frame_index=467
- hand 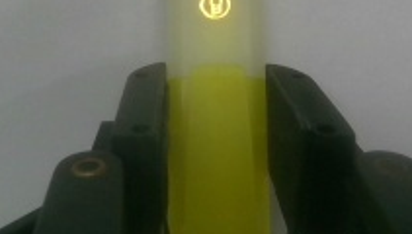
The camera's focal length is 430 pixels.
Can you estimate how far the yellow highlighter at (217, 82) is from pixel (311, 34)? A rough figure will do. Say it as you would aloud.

five centimetres

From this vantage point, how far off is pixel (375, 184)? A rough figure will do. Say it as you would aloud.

seven centimetres

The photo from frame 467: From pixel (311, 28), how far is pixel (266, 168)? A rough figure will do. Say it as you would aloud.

five centimetres

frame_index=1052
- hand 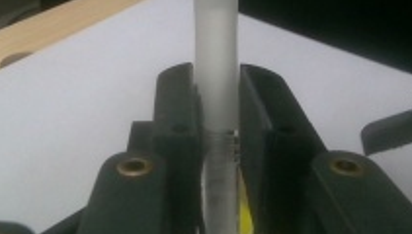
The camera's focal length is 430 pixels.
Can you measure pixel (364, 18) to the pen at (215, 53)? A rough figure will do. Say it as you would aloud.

seventy-nine centimetres

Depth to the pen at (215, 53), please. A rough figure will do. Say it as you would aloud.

nine centimetres

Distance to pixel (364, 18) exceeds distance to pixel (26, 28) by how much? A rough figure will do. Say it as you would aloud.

twenty-seven centimetres

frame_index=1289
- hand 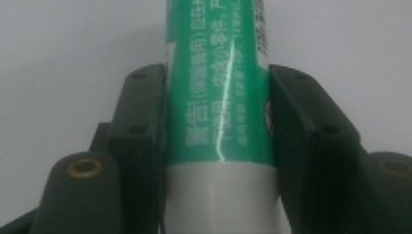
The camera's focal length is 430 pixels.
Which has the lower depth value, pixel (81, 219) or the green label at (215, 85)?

pixel (81, 219)

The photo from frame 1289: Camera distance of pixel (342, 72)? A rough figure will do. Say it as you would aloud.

sixteen centimetres

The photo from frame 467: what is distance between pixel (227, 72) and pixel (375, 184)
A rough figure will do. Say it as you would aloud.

four centimetres

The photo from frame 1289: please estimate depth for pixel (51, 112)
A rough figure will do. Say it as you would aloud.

fourteen centimetres

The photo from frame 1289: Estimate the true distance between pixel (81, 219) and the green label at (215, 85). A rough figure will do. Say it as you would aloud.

four centimetres

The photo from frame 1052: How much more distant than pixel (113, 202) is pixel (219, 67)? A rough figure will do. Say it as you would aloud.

three centimetres

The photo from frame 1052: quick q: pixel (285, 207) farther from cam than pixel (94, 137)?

no

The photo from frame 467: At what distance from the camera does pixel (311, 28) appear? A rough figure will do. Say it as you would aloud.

twelve centimetres

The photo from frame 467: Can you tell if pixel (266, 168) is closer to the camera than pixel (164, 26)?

yes

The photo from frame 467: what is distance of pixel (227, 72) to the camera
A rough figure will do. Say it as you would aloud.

nine centimetres

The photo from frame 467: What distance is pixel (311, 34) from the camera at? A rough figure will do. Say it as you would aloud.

twelve centimetres

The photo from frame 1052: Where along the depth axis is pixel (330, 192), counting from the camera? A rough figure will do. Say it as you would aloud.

seven centimetres

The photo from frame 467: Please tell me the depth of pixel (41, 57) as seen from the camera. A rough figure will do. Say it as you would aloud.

eleven centimetres

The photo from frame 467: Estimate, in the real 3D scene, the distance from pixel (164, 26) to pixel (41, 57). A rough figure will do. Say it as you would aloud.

four centimetres

